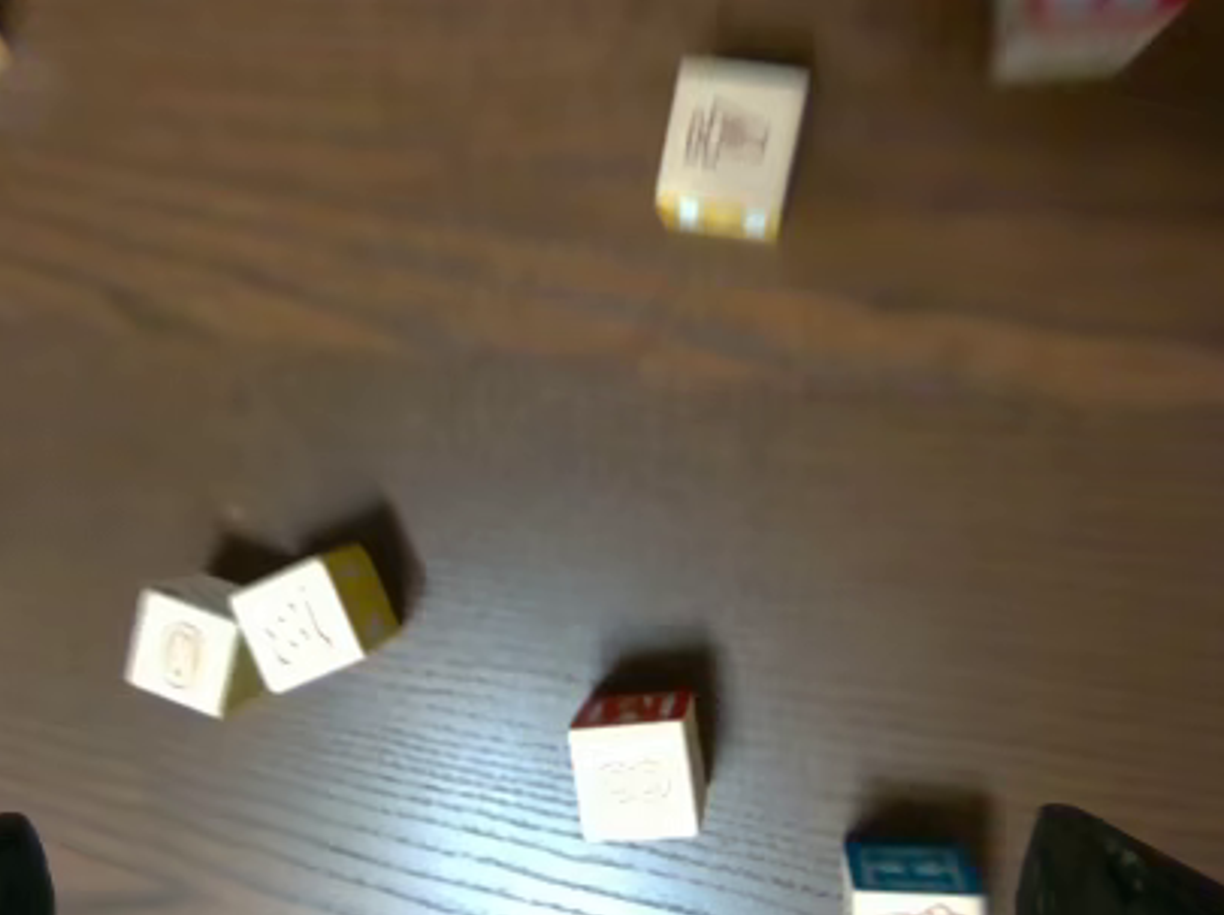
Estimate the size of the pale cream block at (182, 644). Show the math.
Real size: about 3.8 cm
Opposite edges: (164, 583), (202, 710)
Size in the image = sqrt((202 - 164)^2 + (710 - 583)^2) = 133 px
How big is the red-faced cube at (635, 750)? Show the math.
Real size: about 3.7 cm
Opposite edges: (631, 697), (643, 841)
Size in the image = sqrt((643 - 631)^2 + (841 - 697)^2) = 144 px
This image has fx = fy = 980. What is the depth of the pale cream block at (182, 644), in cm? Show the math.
Distance from the camera = focal length * real size / size in the image = 980 * 3.8 / 133 = 28.0 cm
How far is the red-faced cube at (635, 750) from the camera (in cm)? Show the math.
Distance from the camera = focal length * real size / size in the image = 980 * 3.7 / 144 = 25.2 cm
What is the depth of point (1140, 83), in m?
0.23
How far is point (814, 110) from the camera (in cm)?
24.9
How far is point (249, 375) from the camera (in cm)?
29.6
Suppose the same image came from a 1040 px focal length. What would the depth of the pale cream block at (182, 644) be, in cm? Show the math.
Distance from the camera = focal length * real size / size in the image = 1040 * 3.8 / 133 = 29.7 cm
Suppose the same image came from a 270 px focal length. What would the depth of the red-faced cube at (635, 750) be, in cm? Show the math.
Distance from the camera = focal length * real size / size in the image = 270 * 3.7 / 144 = 6.9 cm
